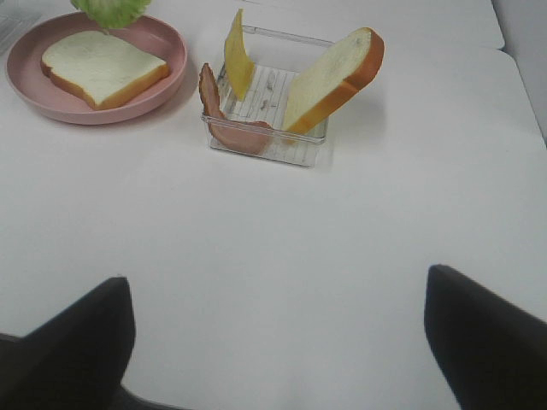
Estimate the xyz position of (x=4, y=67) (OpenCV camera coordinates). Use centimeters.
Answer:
(-29.9, -13.5, 48.0)

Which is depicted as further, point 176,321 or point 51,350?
point 176,321

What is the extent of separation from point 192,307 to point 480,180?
1.128ft

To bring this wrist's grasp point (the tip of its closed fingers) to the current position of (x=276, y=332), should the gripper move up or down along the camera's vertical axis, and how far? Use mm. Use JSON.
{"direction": "down", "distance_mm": 86}

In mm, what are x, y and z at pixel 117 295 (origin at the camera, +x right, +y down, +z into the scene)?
(-40, 28, 111)

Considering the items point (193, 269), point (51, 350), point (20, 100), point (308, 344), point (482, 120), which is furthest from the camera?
point (482, 120)

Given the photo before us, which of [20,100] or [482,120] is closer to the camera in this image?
[20,100]

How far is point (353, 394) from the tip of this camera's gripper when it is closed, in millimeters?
249

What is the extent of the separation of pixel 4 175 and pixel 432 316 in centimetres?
43.9

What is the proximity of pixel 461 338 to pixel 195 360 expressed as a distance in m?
0.27

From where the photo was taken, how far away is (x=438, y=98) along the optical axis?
57.5cm

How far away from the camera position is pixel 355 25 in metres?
0.68

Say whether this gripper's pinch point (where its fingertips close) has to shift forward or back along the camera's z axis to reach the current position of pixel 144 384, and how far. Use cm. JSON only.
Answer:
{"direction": "forward", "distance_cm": 19.8}

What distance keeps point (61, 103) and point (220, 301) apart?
0.30 meters

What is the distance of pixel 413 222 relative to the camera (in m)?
0.44

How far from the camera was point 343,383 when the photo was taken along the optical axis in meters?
0.33

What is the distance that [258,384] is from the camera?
325 millimetres

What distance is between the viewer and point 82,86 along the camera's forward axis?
1.586 feet

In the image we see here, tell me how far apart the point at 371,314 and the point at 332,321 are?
0.04 meters

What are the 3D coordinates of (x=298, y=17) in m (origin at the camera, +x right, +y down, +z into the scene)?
(0.039, -0.269, 0.673)

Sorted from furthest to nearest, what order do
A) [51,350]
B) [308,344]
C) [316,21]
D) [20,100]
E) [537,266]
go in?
[316,21]
[20,100]
[537,266]
[308,344]
[51,350]

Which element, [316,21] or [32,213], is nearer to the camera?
[32,213]

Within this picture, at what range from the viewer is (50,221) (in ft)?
1.31

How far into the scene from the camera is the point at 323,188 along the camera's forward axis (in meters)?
0.46

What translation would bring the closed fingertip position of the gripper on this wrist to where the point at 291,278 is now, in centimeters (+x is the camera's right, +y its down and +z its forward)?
(1.6, 4.9, 26.3)

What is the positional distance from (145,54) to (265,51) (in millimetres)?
154

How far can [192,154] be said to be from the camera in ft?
1.54
